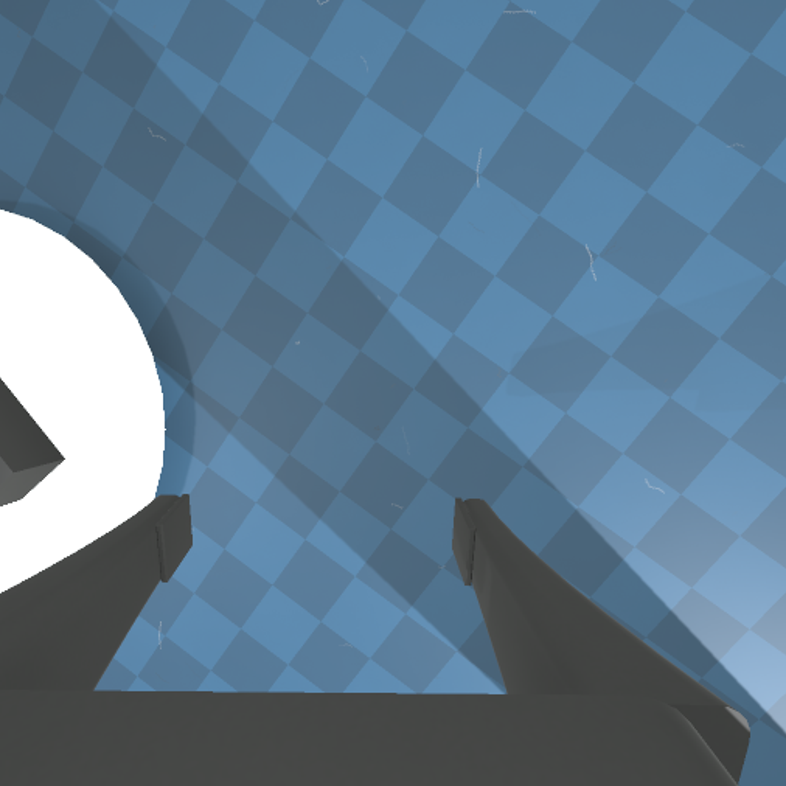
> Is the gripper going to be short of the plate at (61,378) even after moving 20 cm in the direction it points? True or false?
false
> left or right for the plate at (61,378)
left
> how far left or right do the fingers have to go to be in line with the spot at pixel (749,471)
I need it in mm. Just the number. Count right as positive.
182
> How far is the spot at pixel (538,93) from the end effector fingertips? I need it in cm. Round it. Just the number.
20
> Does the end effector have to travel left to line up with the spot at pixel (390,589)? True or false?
false
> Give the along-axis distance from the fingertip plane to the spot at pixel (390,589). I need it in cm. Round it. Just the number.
10
